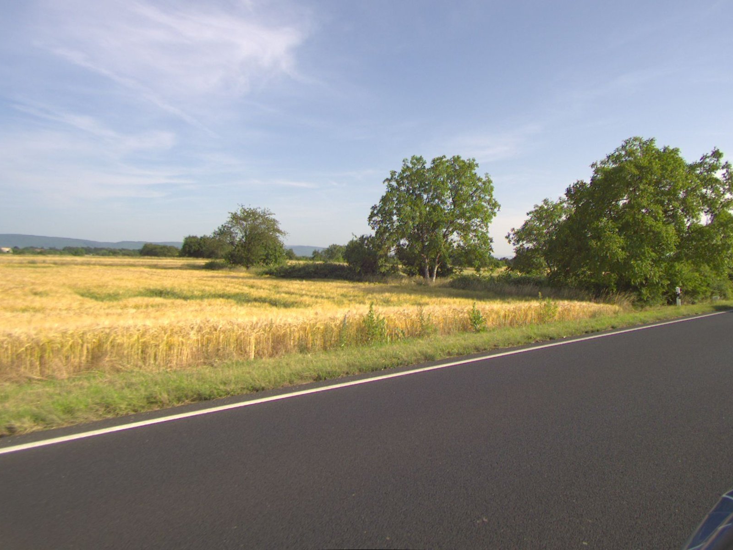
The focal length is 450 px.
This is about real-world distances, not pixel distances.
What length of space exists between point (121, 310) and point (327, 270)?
2861cm

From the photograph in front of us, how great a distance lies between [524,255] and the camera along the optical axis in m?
39.8

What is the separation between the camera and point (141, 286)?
92.0ft

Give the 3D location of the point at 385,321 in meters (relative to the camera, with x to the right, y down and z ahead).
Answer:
(0.50, 1.14, 11.55)

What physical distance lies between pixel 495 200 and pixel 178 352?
3520cm

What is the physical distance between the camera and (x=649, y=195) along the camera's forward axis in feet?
74.6

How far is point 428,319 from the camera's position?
483 inches

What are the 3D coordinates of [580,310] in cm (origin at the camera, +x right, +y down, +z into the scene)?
(858, 137, 1813)

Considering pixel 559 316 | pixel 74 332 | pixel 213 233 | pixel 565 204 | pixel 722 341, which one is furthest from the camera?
pixel 213 233

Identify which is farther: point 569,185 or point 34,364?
point 569,185

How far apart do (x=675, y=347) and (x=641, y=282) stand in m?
17.3

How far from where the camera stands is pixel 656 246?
22450mm

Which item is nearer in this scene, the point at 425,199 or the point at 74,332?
the point at 74,332

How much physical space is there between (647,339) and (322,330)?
24.1 feet

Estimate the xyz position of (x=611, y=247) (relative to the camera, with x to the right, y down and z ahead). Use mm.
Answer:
(12609, -1339, 23215)

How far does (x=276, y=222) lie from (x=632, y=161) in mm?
45799

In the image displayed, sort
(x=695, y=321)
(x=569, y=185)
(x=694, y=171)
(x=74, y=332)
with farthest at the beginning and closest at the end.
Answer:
(x=569, y=185), (x=694, y=171), (x=695, y=321), (x=74, y=332)

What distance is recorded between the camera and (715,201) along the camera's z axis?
2468cm

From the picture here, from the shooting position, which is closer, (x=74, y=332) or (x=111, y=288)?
(x=74, y=332)

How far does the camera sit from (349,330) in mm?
10901

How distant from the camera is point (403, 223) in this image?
118 feet

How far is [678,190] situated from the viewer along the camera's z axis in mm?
25001

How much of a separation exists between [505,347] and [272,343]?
4.90m
